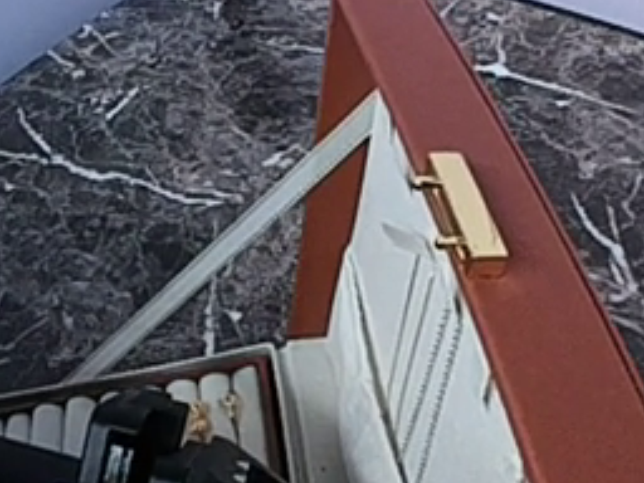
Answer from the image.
estimated depth of the spot at x=514, y=76: 57cm
the spot at x=49, y=464 depth value: 23cm
the spot at x=280, y=134 or the spot at x=111, y=6 farther away: the spot at x=111, y=6
